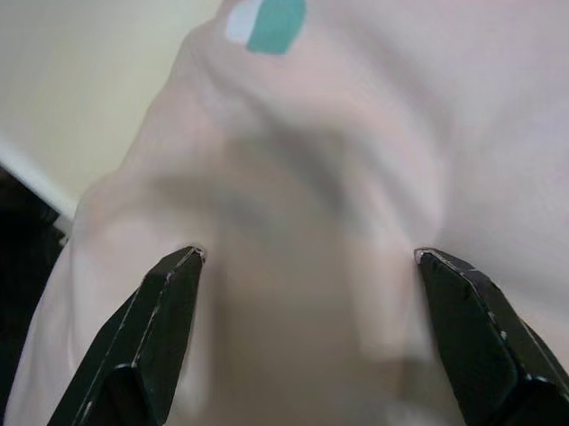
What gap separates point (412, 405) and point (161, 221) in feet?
0.312

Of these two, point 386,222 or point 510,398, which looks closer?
point 510,398

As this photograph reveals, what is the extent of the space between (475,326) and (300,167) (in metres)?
0.064

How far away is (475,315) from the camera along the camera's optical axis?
80 mm

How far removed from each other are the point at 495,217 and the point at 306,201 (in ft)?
0.175

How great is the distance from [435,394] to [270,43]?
0.390 feet

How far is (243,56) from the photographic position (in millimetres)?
127

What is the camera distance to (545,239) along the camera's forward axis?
0.307 feet

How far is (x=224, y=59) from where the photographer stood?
0.428ft

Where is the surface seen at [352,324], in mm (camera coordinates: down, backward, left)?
(32, -106, -20)

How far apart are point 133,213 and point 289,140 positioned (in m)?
0.060

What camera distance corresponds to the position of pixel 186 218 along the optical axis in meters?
0.125

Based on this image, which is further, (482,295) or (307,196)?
(307,196)

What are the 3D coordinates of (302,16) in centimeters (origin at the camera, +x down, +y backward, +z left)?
(-6.6, -12.3, -0.6)

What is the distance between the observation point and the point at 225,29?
13.1 cm

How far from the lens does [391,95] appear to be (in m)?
0.107

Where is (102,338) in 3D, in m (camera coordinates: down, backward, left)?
(0.025, -0.073, 0.036)

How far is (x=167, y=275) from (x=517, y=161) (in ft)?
0.311

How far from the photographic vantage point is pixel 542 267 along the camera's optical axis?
0.094m

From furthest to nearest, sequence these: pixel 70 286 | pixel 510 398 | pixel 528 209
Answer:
pixel 70 286 → pixel 528 209 → pixel 510 398

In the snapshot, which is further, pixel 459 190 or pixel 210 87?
pixel 210 87

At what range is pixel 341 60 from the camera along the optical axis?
0.113m

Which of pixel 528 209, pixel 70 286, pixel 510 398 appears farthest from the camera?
pixel 70 286
